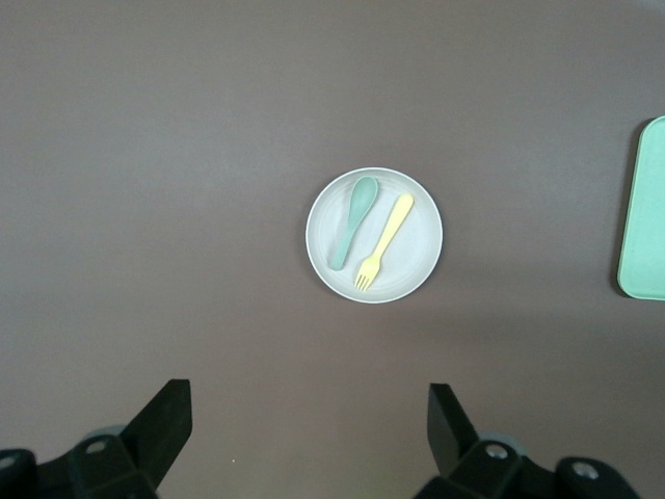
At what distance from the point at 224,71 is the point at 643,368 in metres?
0.782

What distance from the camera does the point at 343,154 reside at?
1.978 feet

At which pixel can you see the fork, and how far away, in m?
(384, 239), 0.606 m

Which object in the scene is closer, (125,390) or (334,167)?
(334,167)

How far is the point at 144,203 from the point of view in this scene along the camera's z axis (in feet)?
2.045

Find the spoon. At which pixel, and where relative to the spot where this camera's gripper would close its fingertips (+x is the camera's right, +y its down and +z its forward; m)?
(353,218), offset (0.037, -0.114, 0.436)

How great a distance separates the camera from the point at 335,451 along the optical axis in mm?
655

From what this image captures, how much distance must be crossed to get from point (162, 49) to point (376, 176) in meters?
0.371

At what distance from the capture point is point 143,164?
617 mm

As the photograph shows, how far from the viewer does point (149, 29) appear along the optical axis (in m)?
0.593

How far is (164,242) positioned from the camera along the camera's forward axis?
629 mm

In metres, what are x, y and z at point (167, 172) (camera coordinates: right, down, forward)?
(-0.258, -0.126, 0.616)

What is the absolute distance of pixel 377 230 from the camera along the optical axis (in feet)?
2.005

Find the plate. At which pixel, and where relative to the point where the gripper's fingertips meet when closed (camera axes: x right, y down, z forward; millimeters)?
(418,255), offset (135, -60, 447)

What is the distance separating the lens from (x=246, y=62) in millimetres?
593

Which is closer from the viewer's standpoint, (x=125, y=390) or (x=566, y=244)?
(x=566, y=244)

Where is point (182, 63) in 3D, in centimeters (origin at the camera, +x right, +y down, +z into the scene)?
(-22.9, -28.4, 59.7)

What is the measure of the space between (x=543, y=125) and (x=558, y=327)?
30.6cm

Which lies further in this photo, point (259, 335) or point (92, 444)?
point (259, 335)

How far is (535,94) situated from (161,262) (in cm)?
61.8
